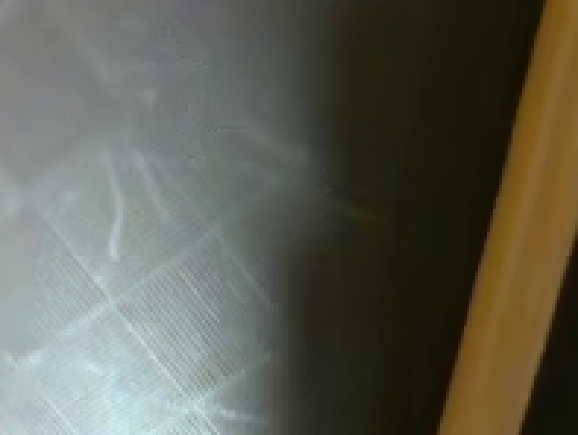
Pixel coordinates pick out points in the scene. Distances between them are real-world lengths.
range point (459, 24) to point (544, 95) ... 0.9 centimeters.
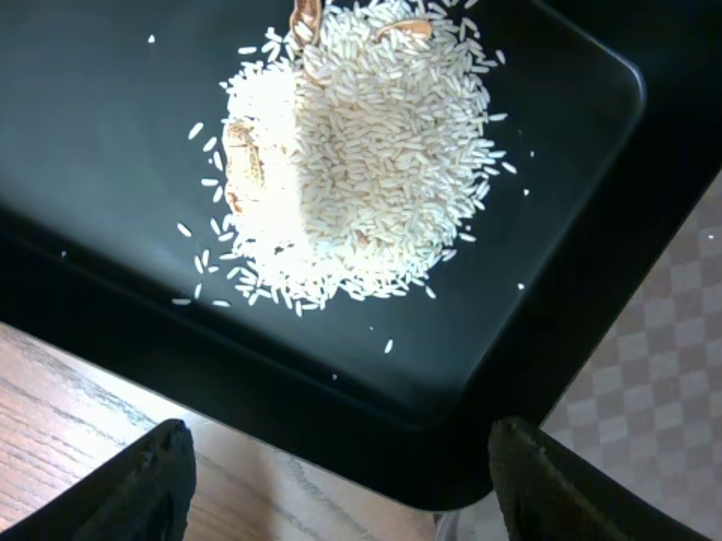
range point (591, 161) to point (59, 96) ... 19.7 centimeters.
